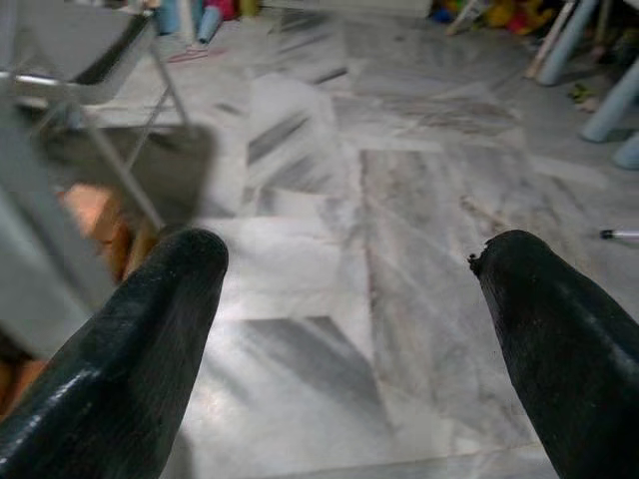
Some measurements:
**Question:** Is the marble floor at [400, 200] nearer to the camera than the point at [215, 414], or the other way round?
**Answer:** The nearer one is the point at [215, 414].

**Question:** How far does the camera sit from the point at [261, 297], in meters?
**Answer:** The camera is 0.95 m from the point at [261, 297].

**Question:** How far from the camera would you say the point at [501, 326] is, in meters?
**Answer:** That's 0.09 m.

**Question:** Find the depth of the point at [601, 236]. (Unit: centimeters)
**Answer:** 121 cm.

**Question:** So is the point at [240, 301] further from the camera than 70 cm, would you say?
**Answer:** Yep.

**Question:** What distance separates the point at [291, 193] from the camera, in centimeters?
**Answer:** It's about 119 cm away.

